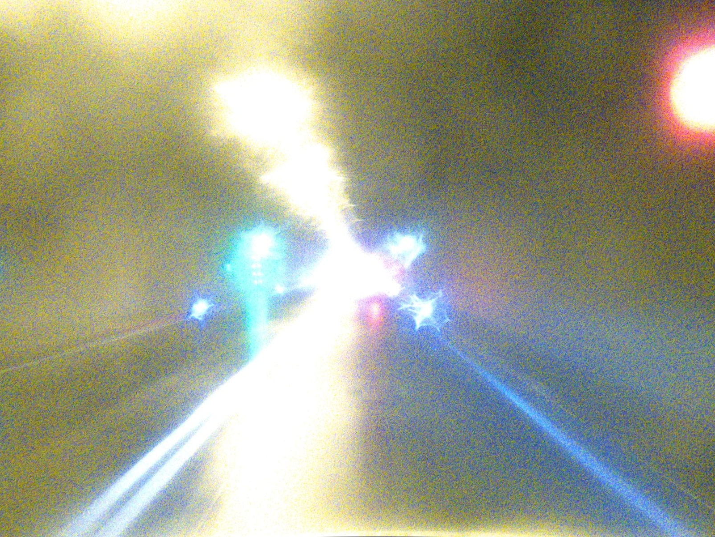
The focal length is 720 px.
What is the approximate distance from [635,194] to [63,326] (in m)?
12.5

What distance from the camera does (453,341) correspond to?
15.2 meters

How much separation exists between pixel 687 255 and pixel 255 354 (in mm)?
6206

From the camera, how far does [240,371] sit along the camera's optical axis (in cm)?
1038

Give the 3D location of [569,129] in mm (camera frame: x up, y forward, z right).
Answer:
(2155, 11675, 3462)

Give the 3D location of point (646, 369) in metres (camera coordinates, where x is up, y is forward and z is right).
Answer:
(-1.18, 8.70, 3.53)

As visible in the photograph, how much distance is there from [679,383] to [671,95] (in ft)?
9.50

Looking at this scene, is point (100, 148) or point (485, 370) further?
point (100, 148)

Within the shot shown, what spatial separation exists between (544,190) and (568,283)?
6.55 ft

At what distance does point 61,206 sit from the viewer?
16.4 meters

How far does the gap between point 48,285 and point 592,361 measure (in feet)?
37.6

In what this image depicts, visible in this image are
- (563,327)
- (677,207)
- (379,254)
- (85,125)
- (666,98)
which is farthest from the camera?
(379,254)

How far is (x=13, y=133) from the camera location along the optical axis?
14.0m

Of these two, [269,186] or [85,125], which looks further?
[269,186]

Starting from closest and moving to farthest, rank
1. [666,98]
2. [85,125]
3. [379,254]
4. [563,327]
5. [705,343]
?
[666,98]
[705,343]
[563,327]
[85,125]
[379,254]

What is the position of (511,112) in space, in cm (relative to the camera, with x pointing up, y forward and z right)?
(306, 1476, 318)

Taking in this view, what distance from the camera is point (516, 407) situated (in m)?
8.26

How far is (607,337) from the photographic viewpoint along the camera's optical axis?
10107 mm

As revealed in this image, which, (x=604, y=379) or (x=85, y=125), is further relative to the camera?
(x=85, y=125)

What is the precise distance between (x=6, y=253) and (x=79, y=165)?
3.86 m

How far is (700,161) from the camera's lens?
7.62 meters

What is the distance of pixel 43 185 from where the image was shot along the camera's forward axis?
15.2m

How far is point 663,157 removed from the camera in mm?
8603
